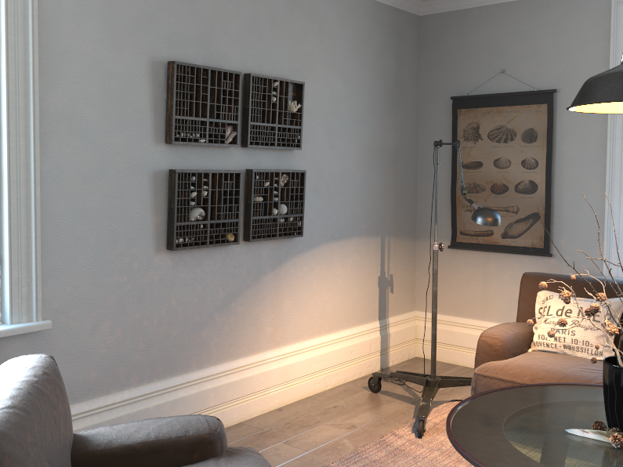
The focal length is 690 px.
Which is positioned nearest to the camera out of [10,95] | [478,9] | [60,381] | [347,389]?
[60,381]

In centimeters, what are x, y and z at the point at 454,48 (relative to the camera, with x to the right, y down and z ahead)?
(107, -138, 515)

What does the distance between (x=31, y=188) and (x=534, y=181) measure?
10.8 feet

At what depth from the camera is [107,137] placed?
3.27 meters

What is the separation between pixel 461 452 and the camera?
7.81 feet

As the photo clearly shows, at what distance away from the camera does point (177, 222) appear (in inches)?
140

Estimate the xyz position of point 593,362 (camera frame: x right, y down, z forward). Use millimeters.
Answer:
(1030, 470, 2551)

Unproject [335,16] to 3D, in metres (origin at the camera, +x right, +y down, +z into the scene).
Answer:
(0.15, -1.43, 4.52)

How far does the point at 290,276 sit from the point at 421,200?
1553 mm

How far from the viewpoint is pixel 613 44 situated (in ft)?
14.4

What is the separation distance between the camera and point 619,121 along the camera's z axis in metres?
4.42

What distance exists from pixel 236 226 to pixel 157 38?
109 centimetres

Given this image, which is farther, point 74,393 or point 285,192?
point 285,192

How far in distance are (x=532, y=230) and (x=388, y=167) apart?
111cm

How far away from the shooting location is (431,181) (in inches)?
211

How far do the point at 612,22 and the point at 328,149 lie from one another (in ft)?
6.49

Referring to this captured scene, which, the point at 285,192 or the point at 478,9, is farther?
the point at 478,9

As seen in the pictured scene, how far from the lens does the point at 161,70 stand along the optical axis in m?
3.48

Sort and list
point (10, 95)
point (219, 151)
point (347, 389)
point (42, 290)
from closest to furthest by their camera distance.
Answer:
point (10, 95), point (42, 290), point (219, 151), point (347, 389)

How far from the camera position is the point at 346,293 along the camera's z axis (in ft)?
15.7

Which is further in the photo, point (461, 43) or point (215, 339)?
point (461, 43)

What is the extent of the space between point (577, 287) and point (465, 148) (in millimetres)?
1447

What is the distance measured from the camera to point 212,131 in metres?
3.70
